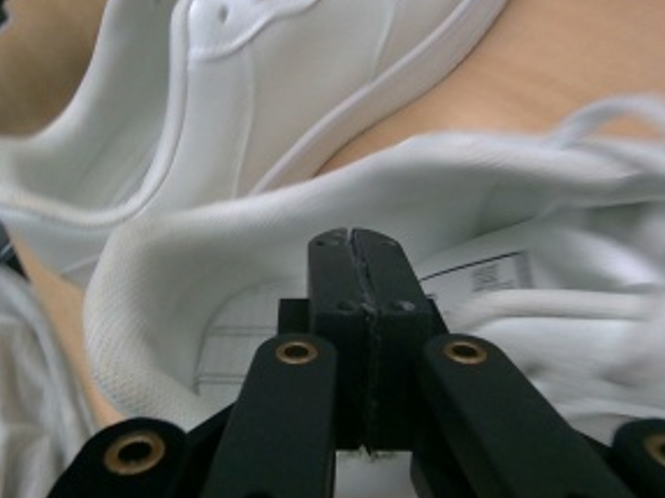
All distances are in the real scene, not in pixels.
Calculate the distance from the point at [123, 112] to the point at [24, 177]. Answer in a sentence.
The point at [123, 112] and the point at [24, 177] are 5.4 cm apart.
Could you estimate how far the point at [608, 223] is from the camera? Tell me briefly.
The point at [608, 223] is at a depth of 15.3 cm.
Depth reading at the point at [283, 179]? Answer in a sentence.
From the lens, the point at [283, 179] is about 22.0 cm away.
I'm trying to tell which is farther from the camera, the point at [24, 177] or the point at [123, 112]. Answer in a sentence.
Between the point at [123, 112] and the point at [24, 177], the one that lies farther from the camera is the point at [123, 112].
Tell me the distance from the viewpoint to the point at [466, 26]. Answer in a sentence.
As far as I can tell, the point at [466, 26] is 23.3 cm from the camera.
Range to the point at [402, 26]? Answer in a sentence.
From where the picture was taken, the point at [402, 26] is about 21.0 cm away.
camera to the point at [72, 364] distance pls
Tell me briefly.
The depth of the point at [72, 364] is 24.9 cm.
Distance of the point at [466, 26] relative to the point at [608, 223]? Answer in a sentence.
The straight-line distance between the point at [608, 223] and the point at [466, 26] is 12.5 cm.
